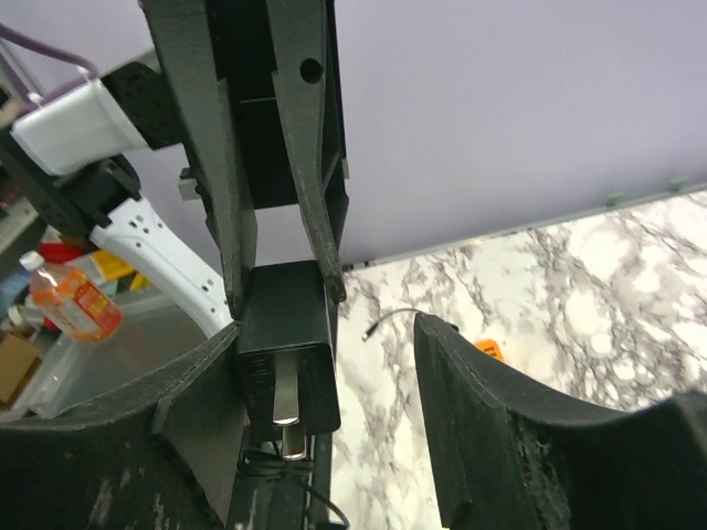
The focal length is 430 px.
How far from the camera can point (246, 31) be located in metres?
0.163

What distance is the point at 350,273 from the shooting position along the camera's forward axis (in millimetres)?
788

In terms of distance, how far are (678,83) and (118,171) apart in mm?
768

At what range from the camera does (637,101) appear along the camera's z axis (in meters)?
0.646

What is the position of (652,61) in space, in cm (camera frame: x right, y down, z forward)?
(42.1, -29.5, 60.9)

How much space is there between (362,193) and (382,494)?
46.7cm

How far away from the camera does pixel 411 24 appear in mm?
578

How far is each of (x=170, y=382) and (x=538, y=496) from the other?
0.069 m

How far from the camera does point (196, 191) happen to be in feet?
0.634

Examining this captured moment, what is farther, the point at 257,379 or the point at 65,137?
the point at 65,137

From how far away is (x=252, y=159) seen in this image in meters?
0.190

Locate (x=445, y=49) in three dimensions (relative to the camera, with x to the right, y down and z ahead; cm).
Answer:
(12.4, -30.5, 59.9)

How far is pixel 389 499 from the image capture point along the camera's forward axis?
47.3 cm

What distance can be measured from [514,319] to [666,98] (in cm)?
41.2

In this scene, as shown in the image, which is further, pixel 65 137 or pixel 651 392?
pixel 651 392

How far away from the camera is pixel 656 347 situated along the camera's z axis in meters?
0.510

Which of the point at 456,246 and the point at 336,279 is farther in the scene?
the point at 456,246

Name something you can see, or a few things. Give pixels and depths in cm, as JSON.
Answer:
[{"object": "prongs", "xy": [285, 414], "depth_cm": 10.5}]
